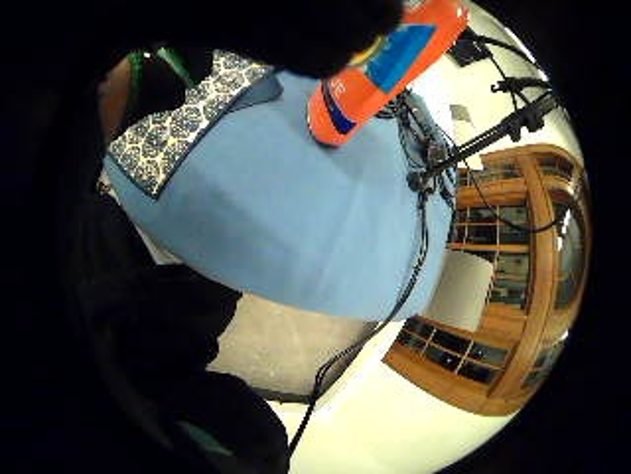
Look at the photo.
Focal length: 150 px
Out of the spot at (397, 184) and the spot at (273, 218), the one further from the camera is the spot at (397, 184).
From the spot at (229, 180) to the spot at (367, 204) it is seventeen centimetres.
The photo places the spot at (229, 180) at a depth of thirteen centimetres.
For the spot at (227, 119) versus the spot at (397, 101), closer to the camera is the spot at (227, 119).
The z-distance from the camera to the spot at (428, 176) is twenty-two centimetres.
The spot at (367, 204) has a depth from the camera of twenty centimetres.
